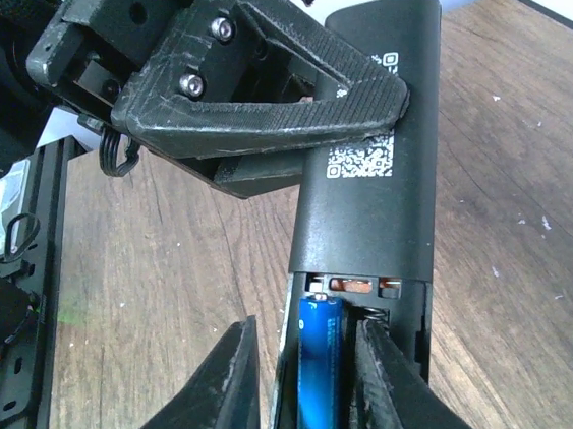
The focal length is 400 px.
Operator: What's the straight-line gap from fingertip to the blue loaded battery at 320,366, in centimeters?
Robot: roughly 0.5 centimeters
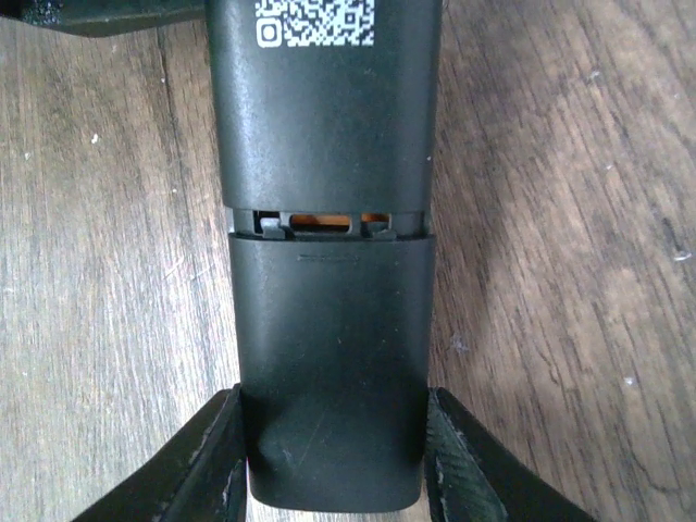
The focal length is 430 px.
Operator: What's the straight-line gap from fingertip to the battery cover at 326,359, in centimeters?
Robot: roughly 2.1 centimeters
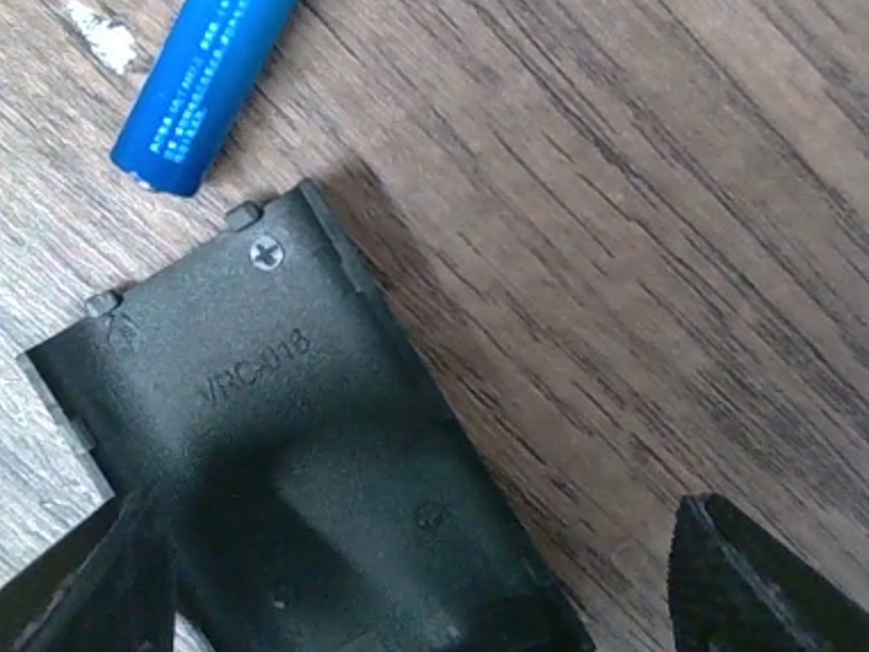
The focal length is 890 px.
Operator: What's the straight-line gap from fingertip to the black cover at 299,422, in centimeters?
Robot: roughly 2.3 centimeters
